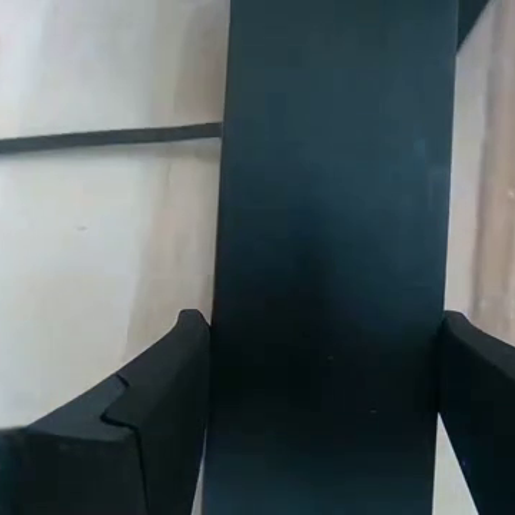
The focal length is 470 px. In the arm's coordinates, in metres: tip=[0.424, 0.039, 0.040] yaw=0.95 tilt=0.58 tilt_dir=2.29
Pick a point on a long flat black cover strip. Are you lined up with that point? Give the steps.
Long flat black cover strip: at (329, 215)
Going straight down, the gripper lands at: (332, 338)
Offset right in the picture ≈ -0.005 m
Offset up in the picture ≈ 0.025 m
Picture right, in the arm's axes = (cos(yaw), sin(yaw)) = (cos(0.95), sin(0.95)) = (0.582, 0.813)
Picture up, in the arm's axes = (-sin(yaw), cos(yaw)) = (-0.813, 0.582)
Move = offset right × picture right + offset up × picture up = -0.005 × (0.582, 0.813) + 0.025 × (-0.813, 0.582) = (-0.023, 0.010) m
Target = tip + move = (0.424, 0.039) + (-0.023, 0.010) = (0.401, 0.049) m
Distance to move = √((-0.023)² + 0.010²) = 0.025 m
Lined up (within 0.02 m)? 0.025 ≥ 0.02, so no
